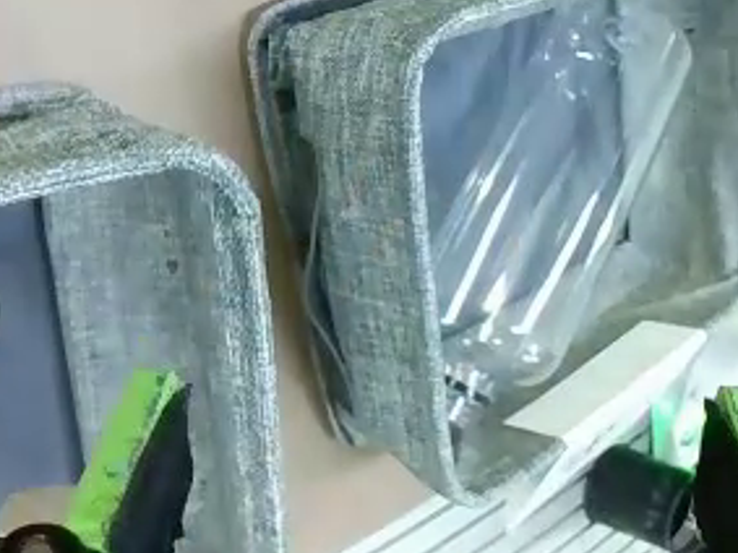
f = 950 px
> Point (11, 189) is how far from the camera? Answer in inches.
9.1 inches
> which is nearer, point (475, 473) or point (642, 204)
point (475, 473)
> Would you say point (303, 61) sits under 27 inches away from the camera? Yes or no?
yes
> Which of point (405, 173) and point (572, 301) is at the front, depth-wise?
point (405, 173)
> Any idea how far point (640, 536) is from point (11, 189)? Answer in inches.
29.8 inches
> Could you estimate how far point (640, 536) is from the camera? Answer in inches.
33.4 inches
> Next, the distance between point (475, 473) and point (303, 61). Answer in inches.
8.1 inches
